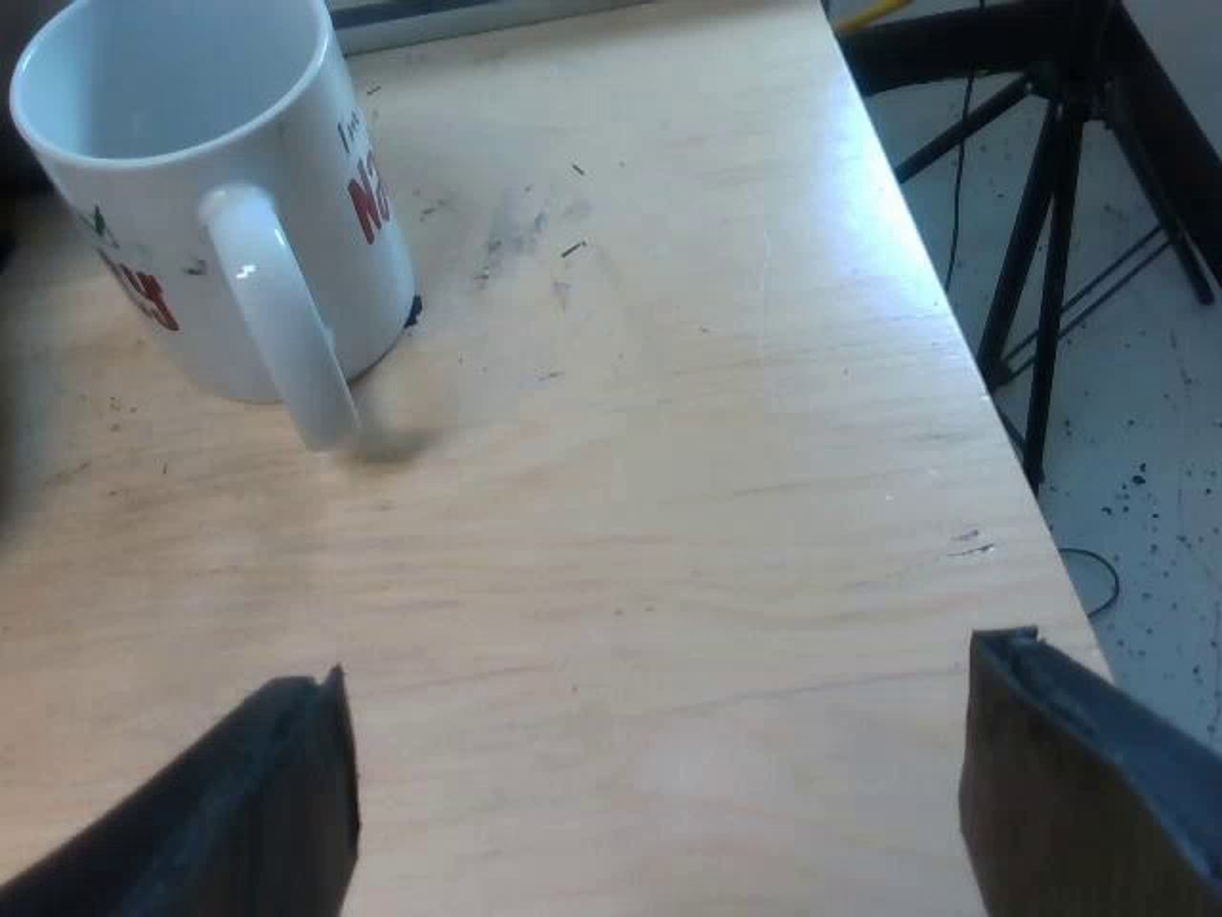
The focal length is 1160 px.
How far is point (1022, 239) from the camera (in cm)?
100.6
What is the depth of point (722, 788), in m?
0.28
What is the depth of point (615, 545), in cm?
32.0
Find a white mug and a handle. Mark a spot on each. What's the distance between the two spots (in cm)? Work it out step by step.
White mug: at (176, 106), depth ≈ 34.6 cm
Handle: at (291, 335), depth ≈ 27.9 cm
Offset across the image ≈ 9.2 cm
Depth offset = 34.6 - 27.9 = 6.7 cm
Distance = √(offset across the image² + depth offset²) = √(9.2² + 6.7²) = 11.4 cm
